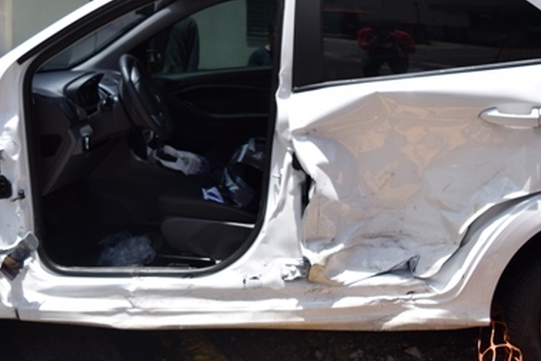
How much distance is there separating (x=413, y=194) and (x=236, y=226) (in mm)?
850

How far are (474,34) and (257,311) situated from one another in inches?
57.3

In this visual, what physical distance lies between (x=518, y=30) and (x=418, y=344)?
1554 mm

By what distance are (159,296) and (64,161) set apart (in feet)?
2.85

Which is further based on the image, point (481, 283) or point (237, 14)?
point (237, 14)

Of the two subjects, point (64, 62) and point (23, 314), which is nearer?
point (23, 314)

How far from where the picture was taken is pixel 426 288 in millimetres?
3158

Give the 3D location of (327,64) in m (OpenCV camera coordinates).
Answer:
(0.24, -0.48, 3.17)

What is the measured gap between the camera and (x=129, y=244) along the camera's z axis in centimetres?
393

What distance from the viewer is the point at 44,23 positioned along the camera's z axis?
23.0m

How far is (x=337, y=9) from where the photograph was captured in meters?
3.19

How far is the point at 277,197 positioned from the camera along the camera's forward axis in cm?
317

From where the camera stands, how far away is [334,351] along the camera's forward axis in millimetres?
3767

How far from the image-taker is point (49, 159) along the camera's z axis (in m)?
3.64

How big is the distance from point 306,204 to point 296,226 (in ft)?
0.32

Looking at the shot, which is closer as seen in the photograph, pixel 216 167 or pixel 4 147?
pixel 4 147

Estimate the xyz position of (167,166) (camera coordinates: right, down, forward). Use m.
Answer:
(-0.55, -0.08, 4.08)

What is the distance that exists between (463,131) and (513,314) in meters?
0.77

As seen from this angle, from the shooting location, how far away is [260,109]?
15.3 feet

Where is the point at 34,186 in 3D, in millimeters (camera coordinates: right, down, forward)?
(-1046, 25, 3374)

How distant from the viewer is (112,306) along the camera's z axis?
3.31 m
